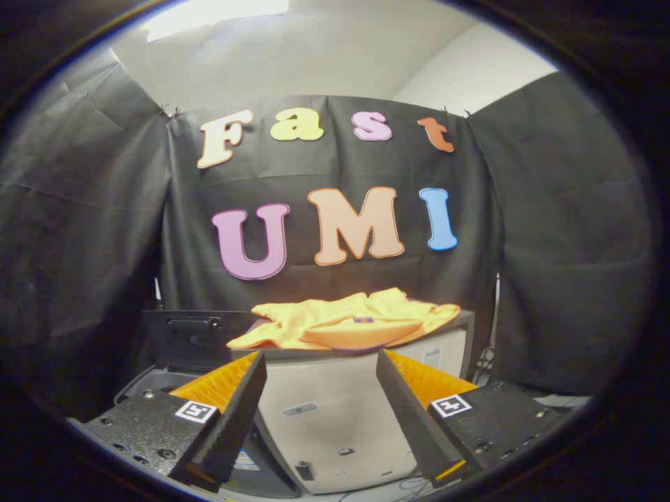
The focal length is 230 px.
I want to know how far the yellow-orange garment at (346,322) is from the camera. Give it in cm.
Somewhere near 28.0 centimeters.
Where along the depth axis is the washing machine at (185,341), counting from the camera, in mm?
It's 490 millimeters away.
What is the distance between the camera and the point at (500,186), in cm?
Maybe 92.4 centimeters.
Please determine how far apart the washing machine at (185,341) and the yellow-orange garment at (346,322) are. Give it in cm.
Straight line: 51.1 centimeters.
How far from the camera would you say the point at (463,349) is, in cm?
Close to 32.0 centimeters.
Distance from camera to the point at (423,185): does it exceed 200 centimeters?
no
